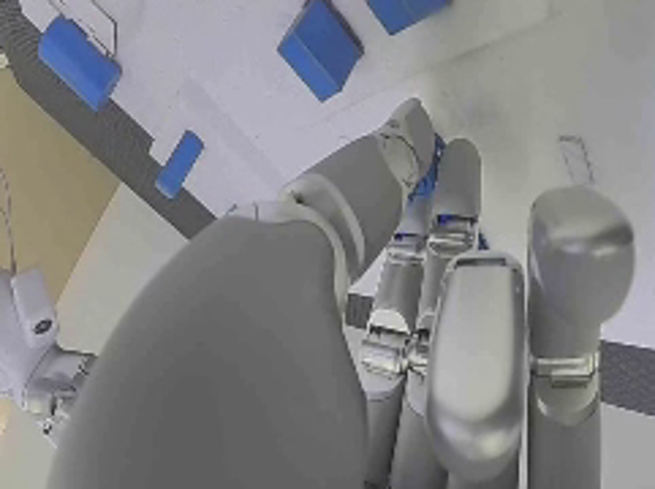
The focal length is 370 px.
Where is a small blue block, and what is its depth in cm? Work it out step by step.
Position in the image: (316, 44)
Edge pixels: (296, 18), (346, 75)
Size in pixels = √((346 - 296)² + (75 - 18)²) = 76 px
True size ≈ 2.1 cm
Distance = focal length · true size / size in pixels = 370 · 2.1 / 76 = 10.2 cm
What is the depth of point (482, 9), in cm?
8.1
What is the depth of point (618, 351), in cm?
18.3
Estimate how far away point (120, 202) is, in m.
1.684
